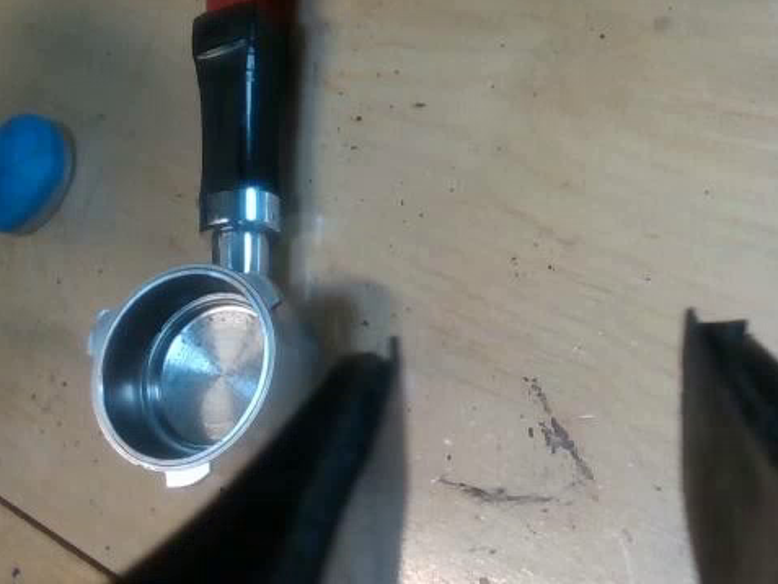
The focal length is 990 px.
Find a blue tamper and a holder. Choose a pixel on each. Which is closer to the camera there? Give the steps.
Blue tamper: at (20, 172), depth ~ 39.7 cm
Holder: at (188, 364), depth ~ 30.4 cm
Depths: 30.4 < 39.7
Closer: holder
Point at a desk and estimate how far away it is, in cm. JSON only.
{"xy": [638, 126], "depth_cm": 28.1}
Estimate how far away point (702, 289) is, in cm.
25.5
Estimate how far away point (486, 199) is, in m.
0.299
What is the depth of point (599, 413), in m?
0.258
